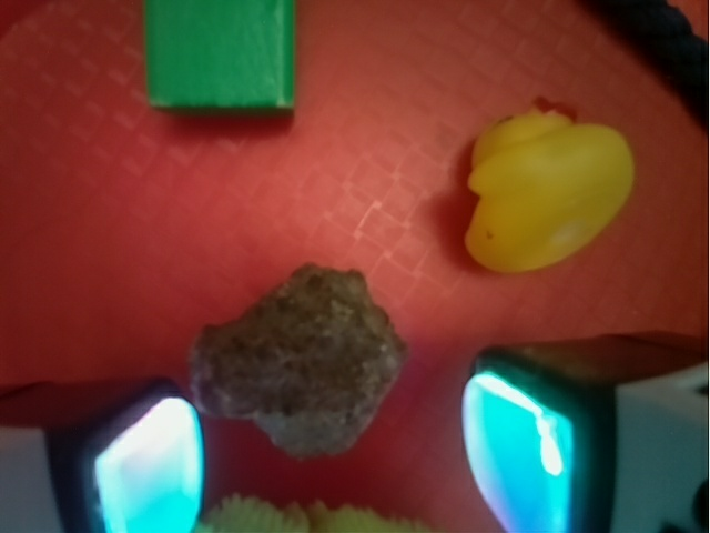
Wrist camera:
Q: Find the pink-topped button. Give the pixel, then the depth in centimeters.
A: no pink-topped button visible
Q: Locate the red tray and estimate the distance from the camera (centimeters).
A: x=133, y=221, 8.0 centimetres
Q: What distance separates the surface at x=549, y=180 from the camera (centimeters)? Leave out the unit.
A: 6.1
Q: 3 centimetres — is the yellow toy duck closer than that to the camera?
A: no
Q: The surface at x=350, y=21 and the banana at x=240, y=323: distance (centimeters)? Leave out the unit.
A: no banana in view
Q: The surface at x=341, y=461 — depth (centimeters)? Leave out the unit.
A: 8.5
